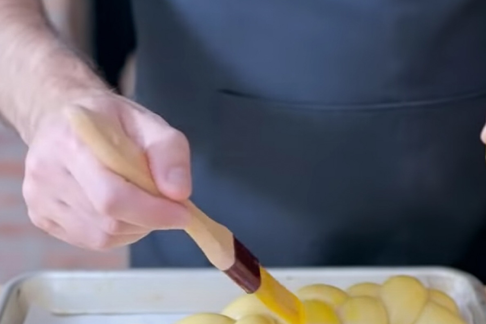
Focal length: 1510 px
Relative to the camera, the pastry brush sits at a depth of 111cm.
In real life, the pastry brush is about 23cm long.
